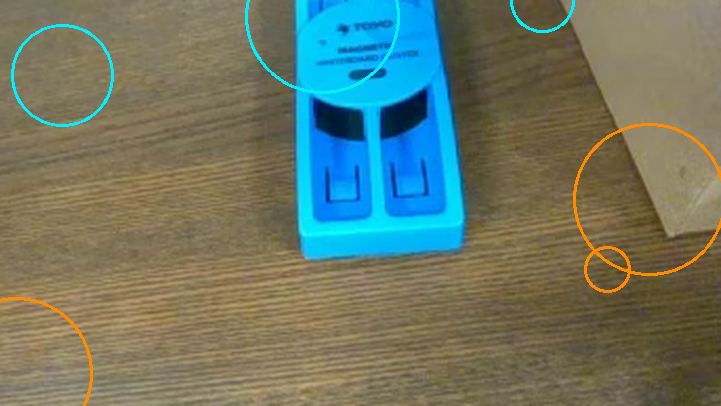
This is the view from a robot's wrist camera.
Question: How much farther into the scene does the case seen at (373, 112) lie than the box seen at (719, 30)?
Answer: I'd say 0.040 m.

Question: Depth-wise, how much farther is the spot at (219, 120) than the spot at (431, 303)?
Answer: Estimated 0.047 m.

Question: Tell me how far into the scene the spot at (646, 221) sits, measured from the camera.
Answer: Around 0.240 m.

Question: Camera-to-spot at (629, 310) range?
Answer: It's 0.221 m away.

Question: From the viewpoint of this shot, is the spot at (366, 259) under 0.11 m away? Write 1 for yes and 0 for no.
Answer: 0

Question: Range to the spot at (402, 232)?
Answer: Roughly 0.220 m from the viewpoint.

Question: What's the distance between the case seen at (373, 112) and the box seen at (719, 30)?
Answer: Somewhere around 0.098 m.

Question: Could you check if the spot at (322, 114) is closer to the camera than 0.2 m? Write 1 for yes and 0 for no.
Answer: 0

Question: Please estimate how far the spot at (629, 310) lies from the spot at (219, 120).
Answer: Best guess: 0.160 m.

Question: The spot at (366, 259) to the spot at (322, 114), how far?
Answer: Estimated: 0.053 m.

